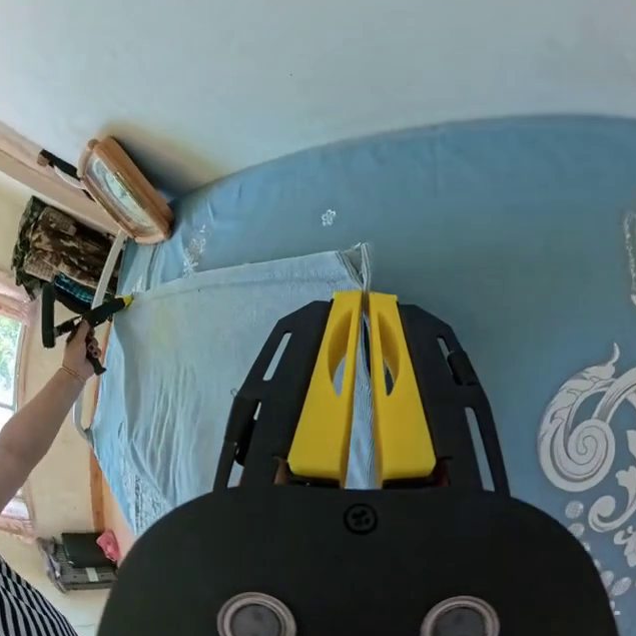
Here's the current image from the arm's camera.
Question: Which of these two is further from the camera: the spot at pixel 266,118, the spot at pixel 408,144? Answer in a sentence.
Answer: Between the spot at pixel 266,118 and the spot at pixel 408,144, the object deeper in the scene is the spot at pixel 266,118.

Question: From the camera's point of view, how much farther is the spot at pixel 278,100 than the spot at pixel 494,295, in cm? Answer in a sentence.
Answer: Depth-wise, the spot at pixel 278,100 exceeds the spot at pixel 494,295 by 15.2cm.

Question: Please tell me the depth of the spot at pixel 340,115 as seen from the camera. (Unit: cm) Answer in a sentence.
Answer: The spot at pixel 340,115 has a depth from the camera of 39.1cm.

Question: What is the distance between the camera and the spot at pixel 243,108, in cm? Answer in a sentence.
Answer: Looking through the camera, the spot at pixel 243,108 is about 43.4cm away.

Question: Camera distance of the spot at pixel 358,113, in cm? Answer in a sentence.
Answer: Along the camera's viewing axis, the spot at pixel 358,113 is 37.5cm out.

Question: Please estimate how far the spot at pixel 408,144 lies from the spot at pixel 358,113. (Unit: cm) Answer in a sentence.
Answer: The 3D distance between the spot at pixel 408,144 and the spot at pixel 358,113 comes to 10.5cm.

